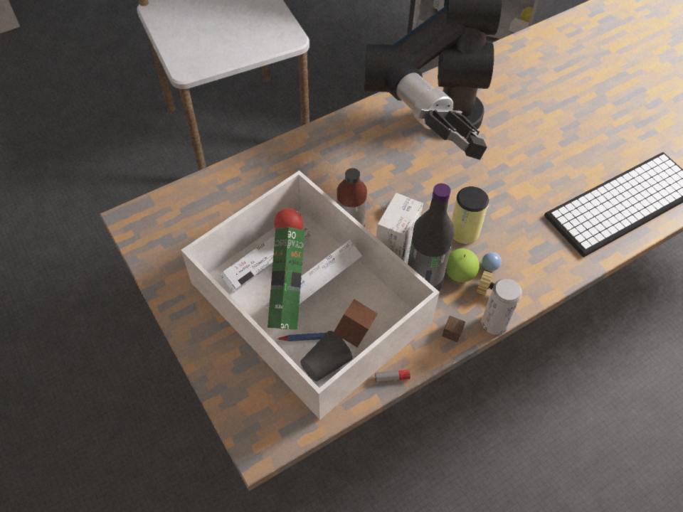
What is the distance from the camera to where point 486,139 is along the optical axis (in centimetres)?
170.5

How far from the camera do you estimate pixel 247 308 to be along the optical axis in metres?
1.44

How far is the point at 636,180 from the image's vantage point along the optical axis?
63.73 inches

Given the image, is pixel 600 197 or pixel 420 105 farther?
pixel 600 197

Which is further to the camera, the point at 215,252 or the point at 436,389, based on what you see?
the point at 436,389

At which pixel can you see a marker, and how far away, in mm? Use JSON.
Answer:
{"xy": [302, 337], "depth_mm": 1388}

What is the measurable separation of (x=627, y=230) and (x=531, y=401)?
26.34 inches

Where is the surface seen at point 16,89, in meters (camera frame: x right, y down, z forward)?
(-1.228, -0.627, 2.688)

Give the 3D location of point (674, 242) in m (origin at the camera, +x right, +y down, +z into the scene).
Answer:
(1.089, -0.045, 2.328)

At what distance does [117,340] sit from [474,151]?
124.7 centimetres

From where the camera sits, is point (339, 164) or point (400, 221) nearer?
point (400, 221)

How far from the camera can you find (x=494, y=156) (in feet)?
5.50

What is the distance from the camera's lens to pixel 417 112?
4.849 ft

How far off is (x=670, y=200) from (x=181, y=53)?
4.633ft

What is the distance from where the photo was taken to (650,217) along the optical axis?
5.128 ft

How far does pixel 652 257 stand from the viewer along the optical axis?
2.29 metres

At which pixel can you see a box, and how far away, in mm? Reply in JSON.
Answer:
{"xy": [326, 270], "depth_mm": 1377}

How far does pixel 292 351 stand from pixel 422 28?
0.74 metres

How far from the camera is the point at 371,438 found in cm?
194.9
